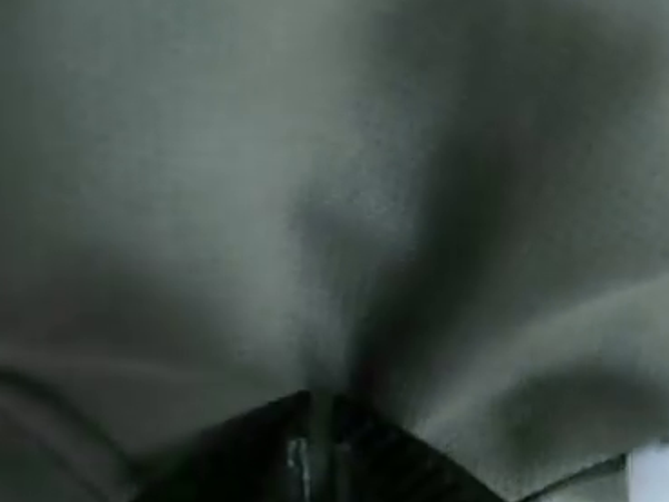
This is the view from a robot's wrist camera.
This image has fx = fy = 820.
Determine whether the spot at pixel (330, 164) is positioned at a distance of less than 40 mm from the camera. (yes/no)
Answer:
no
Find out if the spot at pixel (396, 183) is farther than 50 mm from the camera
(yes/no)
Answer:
yes
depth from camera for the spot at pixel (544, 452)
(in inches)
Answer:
about 4.9 in
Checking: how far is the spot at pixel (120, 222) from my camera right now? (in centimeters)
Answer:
about 11.1 cm
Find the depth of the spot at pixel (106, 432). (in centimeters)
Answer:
about 12.5 cm
